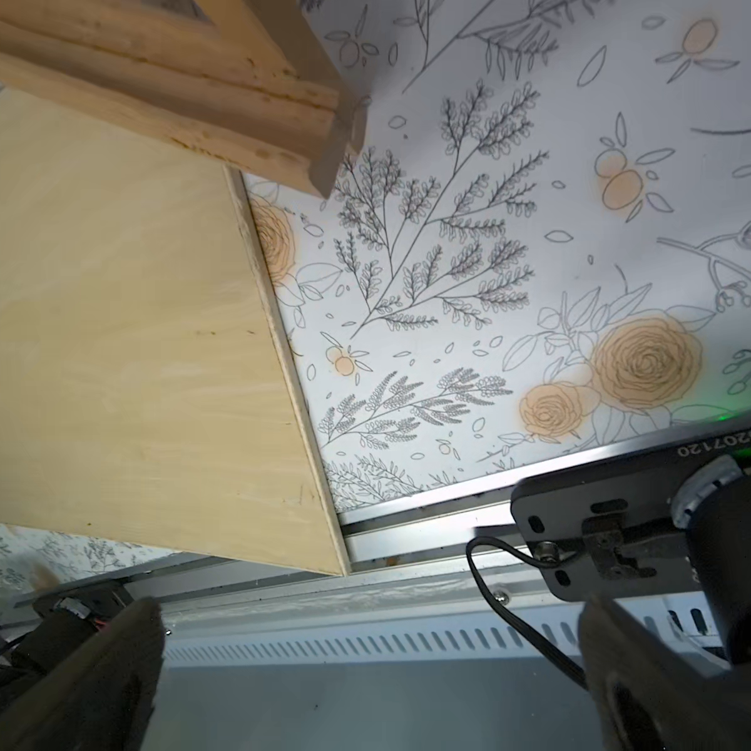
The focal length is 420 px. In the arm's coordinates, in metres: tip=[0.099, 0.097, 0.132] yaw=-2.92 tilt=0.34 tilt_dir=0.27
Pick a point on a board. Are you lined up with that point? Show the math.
Board: pixel (52, 326)
Where the gripper would land: (460, 367)
Offset right in the picture ≈ -0.274 m
Offset up in the picture ≈ -0.015 m, ignoring height (the point only appears above the landing spot because of the viewpoint)
Picture right, in the arm's axes = (cos(yaw), sin(yaw)) = (cos(-2.92), sin(-2.92)) = (-0.976, -0.220)
Picture up, in the arm's axes = (-sin(yaw), cos(yaw)) = (0.220, -0.976)
Move = offset right × picture right + offset up × picture up = -0.274 × (-0.976, -0.220) + (-0.015) × (0.220, -0.976) = (0.264, 0.075) m
New position = tip + move = (0.099, 0.097) + (0.264, 0.075) = (0.363, 0.172) m
Distance to move = √(0.264² + 0.075²) = 0.274 m
Lined up (within 0.02 m)? 0.274 ≥ 0.02, so no
